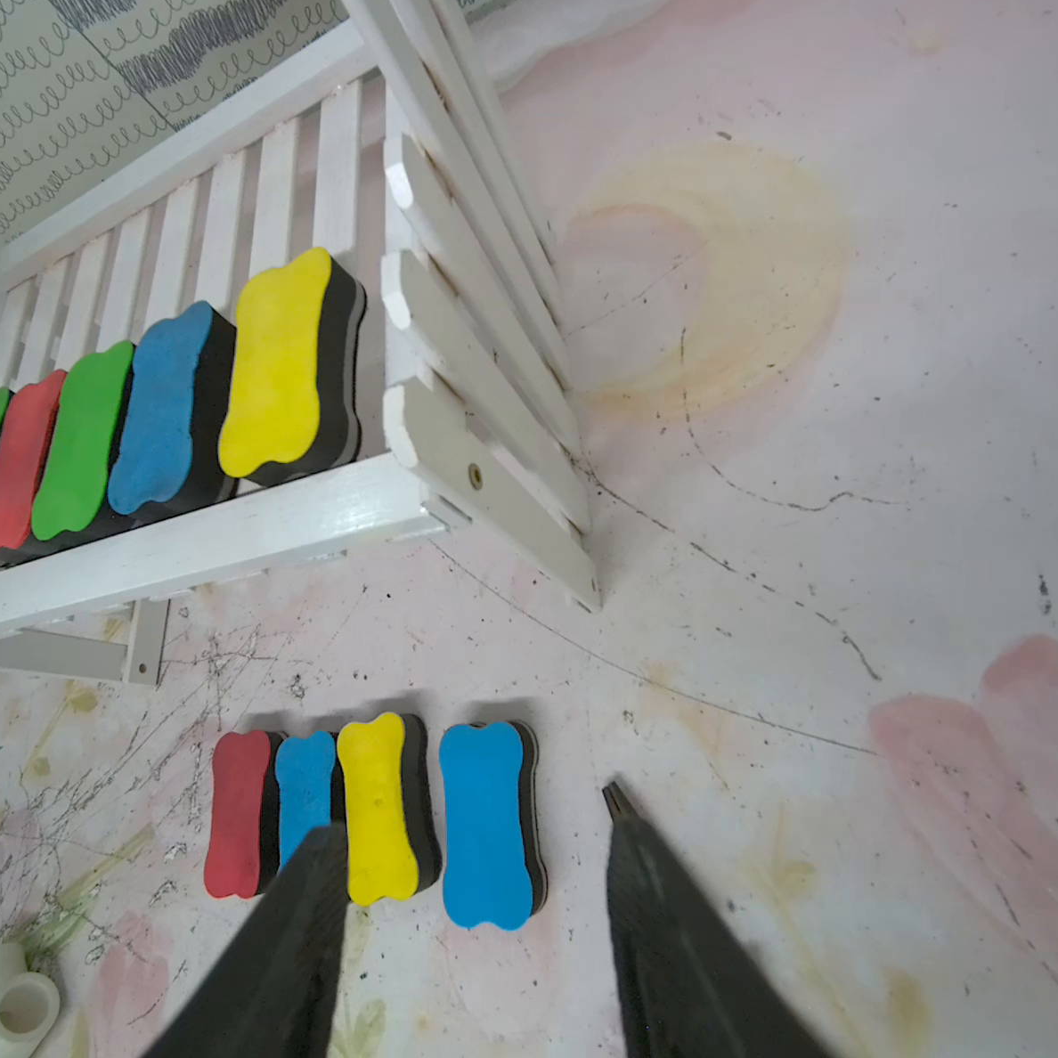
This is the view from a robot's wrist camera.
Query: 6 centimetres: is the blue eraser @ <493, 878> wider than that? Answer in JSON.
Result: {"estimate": false}
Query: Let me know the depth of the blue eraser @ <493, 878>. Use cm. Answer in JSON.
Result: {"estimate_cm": 23.4}
